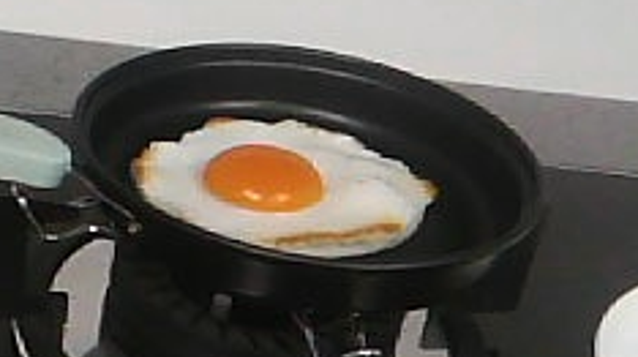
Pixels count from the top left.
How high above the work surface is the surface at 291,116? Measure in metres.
It's 0.070 m up.
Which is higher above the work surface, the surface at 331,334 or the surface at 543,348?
It's the surface at 331,334.
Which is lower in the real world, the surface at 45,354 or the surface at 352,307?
It's the surface at 45,354.
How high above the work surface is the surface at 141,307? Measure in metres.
Its height is 0.034 m.
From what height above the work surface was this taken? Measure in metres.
The camera is at 0.304 m.
